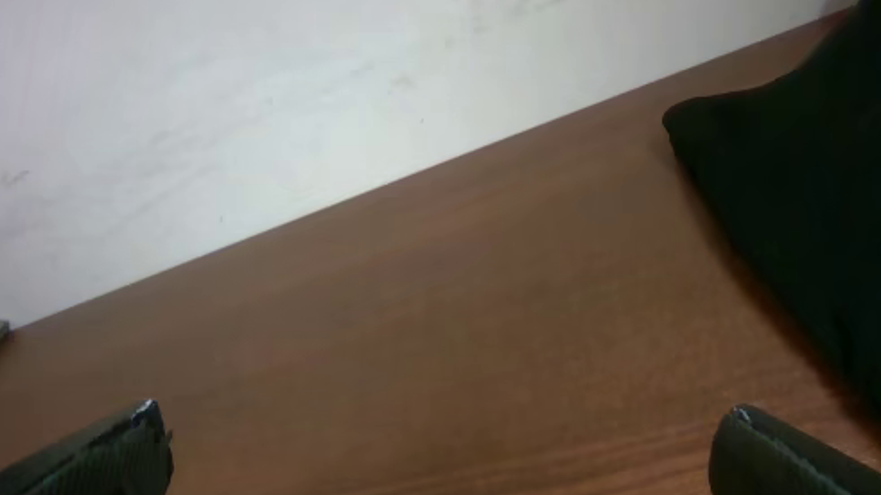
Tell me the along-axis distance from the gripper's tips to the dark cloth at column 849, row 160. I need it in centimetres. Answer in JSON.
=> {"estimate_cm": 26.2}
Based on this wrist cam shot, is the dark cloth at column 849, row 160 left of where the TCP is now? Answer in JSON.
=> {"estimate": false}
